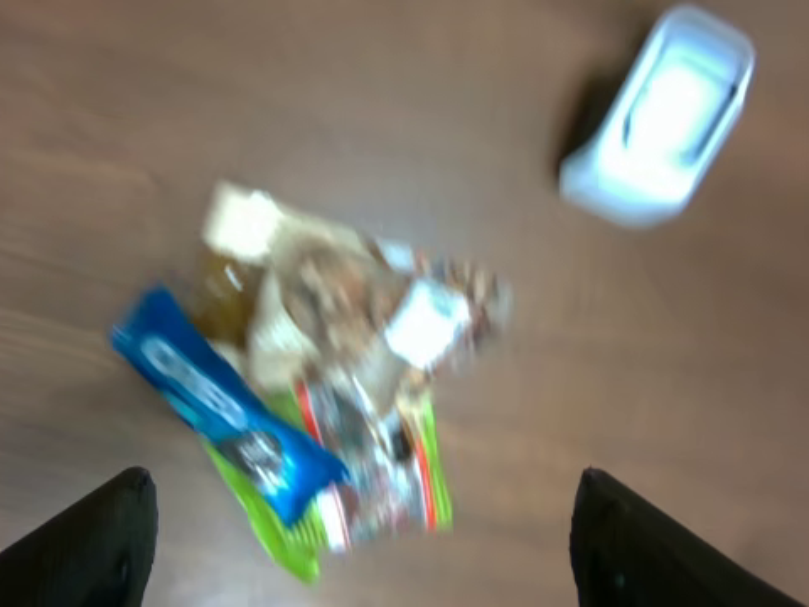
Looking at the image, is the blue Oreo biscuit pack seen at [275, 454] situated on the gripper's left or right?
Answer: left
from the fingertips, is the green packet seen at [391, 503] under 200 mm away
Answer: no
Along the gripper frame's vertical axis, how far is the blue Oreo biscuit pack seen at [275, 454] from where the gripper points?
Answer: 16.4 cm down
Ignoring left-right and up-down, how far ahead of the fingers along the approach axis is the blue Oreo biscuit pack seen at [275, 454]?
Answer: 19.9 cm
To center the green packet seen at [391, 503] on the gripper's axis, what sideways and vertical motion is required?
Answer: 2.4 cm right, 23.9 cm down
